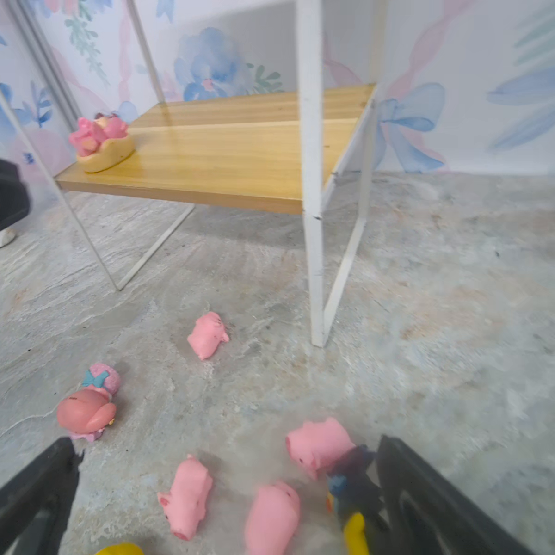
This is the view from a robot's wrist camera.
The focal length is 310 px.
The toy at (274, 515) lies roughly 5.9 inches from the fingertips.
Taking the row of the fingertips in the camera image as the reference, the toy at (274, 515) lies below it.
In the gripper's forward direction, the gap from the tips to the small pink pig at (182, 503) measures 2.6 inches.
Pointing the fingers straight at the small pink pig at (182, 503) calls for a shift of 1.4 inches to the left and 5.6 inches down.
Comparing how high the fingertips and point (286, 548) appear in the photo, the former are higher.
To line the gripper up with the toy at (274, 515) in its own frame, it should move 1.1 inches to the right and 5.3 inches down.
